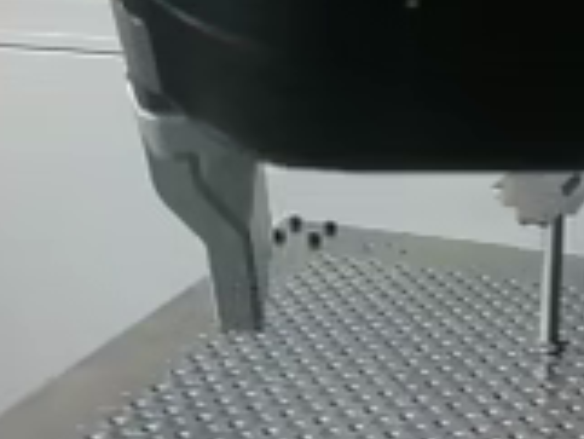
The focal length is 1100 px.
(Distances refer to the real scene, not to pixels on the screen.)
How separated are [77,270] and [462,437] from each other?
3.721 feet

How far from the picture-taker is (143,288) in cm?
156.6

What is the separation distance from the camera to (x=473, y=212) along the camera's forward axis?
128.3 centimetres

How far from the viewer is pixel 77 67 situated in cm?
149.0

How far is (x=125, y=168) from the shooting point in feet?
4.949

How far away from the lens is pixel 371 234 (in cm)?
84.1

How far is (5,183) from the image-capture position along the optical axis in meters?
1.619

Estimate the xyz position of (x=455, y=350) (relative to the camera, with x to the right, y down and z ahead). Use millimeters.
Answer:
(97, 77, 645)

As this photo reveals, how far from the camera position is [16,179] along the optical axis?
1.607 meters

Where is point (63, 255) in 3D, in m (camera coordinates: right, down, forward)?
(-0.327, 0.053, 1.613)

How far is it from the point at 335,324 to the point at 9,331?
3.739ft

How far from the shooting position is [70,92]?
1508mm

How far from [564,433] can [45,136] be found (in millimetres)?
1136

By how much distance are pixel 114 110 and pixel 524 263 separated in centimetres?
83.7

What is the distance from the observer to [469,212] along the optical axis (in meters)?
1.285

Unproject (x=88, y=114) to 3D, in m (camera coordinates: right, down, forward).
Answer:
(-0.270, -0.140, 1.507)
